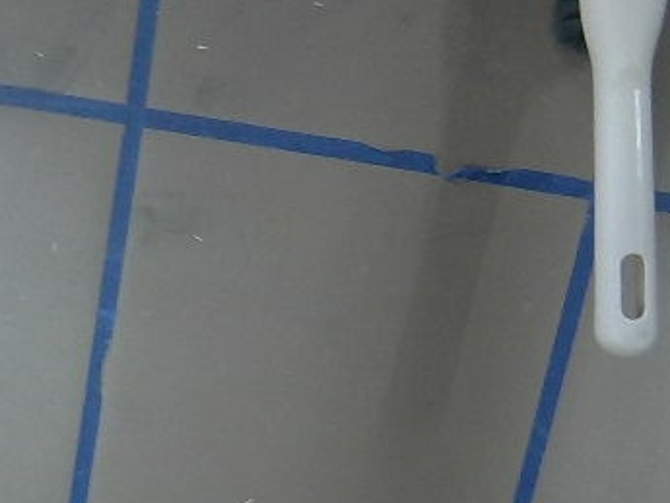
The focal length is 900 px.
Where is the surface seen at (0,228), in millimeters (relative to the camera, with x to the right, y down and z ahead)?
(-171, -12, 452)

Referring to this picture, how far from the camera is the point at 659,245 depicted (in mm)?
474

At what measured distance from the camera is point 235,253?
0.46 metres

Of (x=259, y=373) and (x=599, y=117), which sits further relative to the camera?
(x=259, y=373)

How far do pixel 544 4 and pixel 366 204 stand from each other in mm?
127

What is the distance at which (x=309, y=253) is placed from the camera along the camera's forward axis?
0.46 metres

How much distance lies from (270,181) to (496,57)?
12.5cm

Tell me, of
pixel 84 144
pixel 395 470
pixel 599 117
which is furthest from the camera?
pixel 395 470

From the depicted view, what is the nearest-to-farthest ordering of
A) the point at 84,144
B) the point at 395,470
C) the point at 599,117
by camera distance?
the point at 599,117, the point at 84,144, the point at 395,470

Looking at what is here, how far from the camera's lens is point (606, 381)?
0.48 meters

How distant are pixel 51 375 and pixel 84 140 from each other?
0.12 m

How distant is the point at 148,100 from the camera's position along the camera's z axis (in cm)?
44.7

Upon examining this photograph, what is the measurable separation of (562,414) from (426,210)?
13.2 centimetres

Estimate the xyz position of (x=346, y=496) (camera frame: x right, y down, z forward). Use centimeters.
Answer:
(0.6, 13.3, 48.5)

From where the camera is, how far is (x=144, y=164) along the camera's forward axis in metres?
0.45

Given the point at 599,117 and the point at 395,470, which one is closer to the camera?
the point at 599,117

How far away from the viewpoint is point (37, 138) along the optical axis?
0.45 metres

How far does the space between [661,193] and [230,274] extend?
22.0cm

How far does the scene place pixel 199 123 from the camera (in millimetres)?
451

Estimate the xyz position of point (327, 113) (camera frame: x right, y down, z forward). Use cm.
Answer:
(-0.4, -6.8, 45.4)

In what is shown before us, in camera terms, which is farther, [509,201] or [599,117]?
[509,201]

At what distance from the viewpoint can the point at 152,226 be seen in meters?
0.46

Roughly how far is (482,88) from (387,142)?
5.3 centimetres
